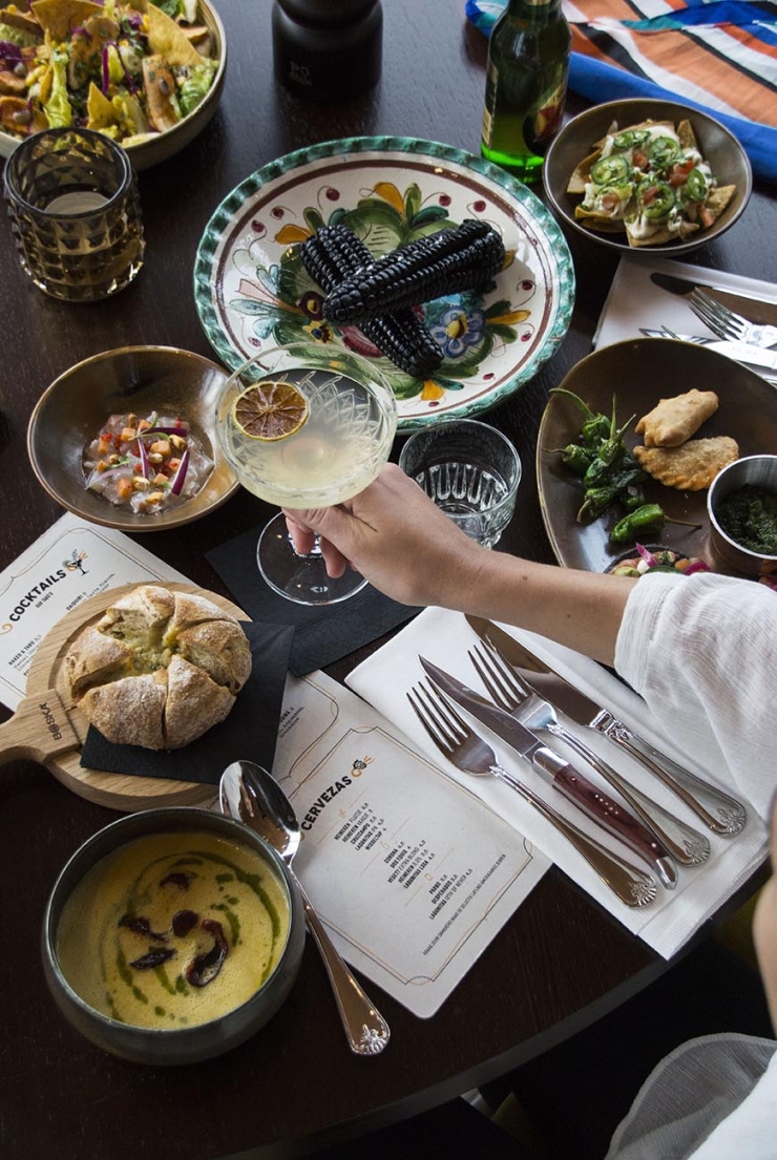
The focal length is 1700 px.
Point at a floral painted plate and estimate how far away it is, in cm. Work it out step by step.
Position in the image: (386, 220)
Edges: (206, 231), (570, 300)
Span in the image = √((570 - 206)² + (300 - 231)²) = 370 px
Actual span ≈ 27.5 cm
Depth = focal length × actual span / span in the image = 1700 × 27.5 / 370 = 126.4 cm
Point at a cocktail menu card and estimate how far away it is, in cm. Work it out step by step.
Position in the image: (393, 846)
Edges: (291, 676), (467, 969)
Span in the image = √((467 - 291)² + (969 - 676)²) = 342 px
Actual span ≈ 20.3 cm
Depth = focal length × actual span / span in the image = 1700 × 20.3 / 342 = 100.9 cm
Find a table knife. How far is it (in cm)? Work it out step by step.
Position in the image: (631, 741)
Edges: (468, 616), (740, 829)
Span in the image = √((740 - 468)² + (829 - 616)²) = 345 px
Actual span ≈ 21.1 cm
Depth = focal length × actual span / span in the image = 1700 × 21.1 / 345 = 104.0 cm
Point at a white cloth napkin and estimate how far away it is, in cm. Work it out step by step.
Position in the image: (507, 803)
Edges: (396, 636), (722, 901)
Span in the image = √((722 - 396)² + (901 - 636)²) = 420 px
Actual span ≈ 25.6 cm
Depth = focal length × actual span / span in the image = 1700 × 25.6 / 420 = 103.6 cm
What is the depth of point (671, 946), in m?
0.97
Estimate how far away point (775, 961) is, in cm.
78.2
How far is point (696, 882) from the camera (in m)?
0.99
